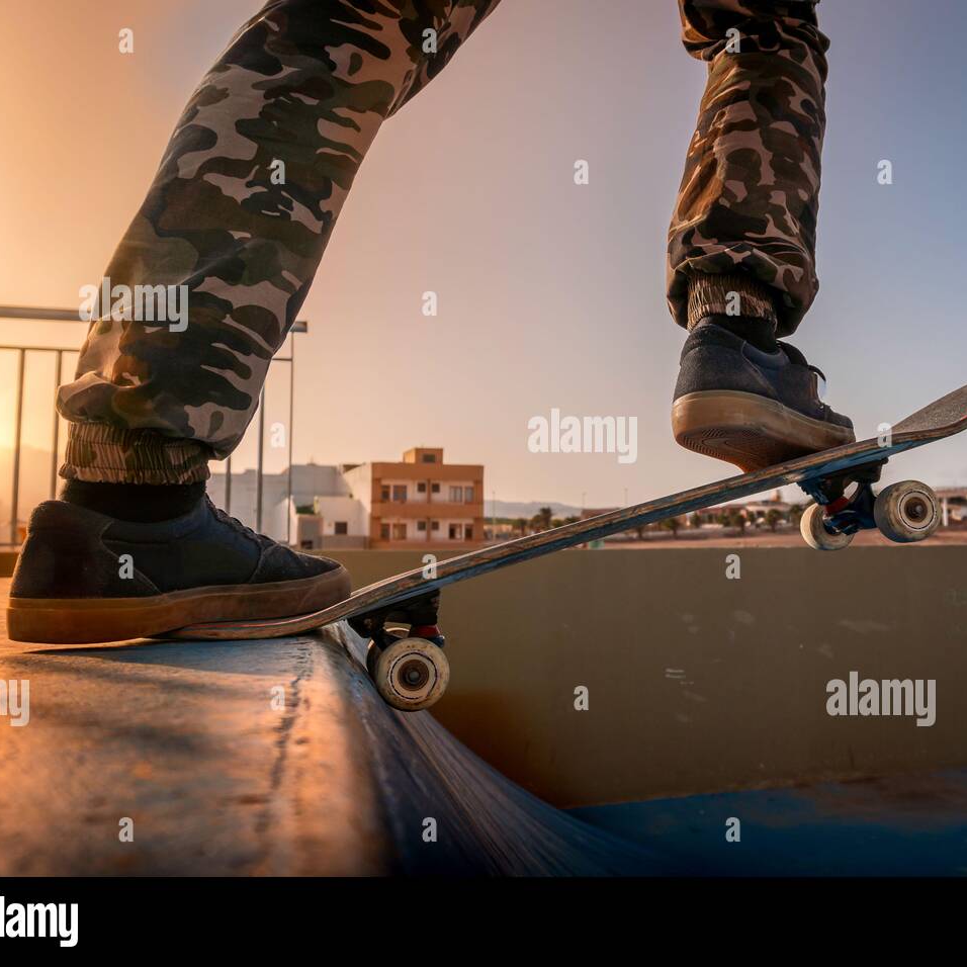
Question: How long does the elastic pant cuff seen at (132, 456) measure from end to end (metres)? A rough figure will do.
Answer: I'd say 0.11 metres.

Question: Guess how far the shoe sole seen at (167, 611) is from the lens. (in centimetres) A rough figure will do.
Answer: 68 centimetres.

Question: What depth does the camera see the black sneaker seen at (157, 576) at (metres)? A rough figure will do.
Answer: That's 0.68 metres.

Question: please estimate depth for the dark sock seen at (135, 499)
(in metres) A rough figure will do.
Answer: 0.66 metres.

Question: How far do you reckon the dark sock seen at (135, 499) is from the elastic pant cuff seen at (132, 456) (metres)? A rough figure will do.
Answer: About 0.04 metres apart.

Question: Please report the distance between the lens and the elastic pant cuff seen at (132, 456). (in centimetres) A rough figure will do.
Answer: 65 centimetres.

